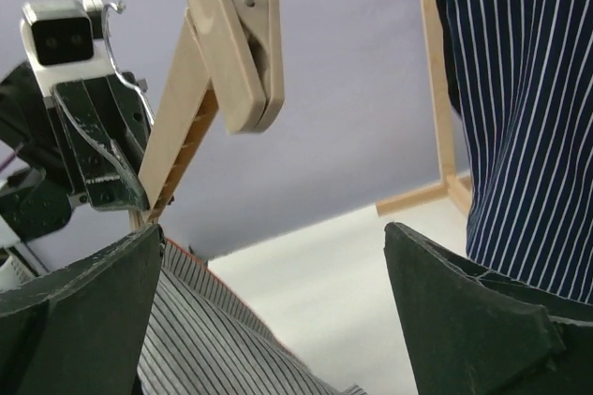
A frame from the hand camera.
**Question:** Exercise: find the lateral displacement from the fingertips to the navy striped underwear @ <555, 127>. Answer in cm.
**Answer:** Right: 16.0 centimetres

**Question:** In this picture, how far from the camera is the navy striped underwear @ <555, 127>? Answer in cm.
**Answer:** 22.8 centimetres

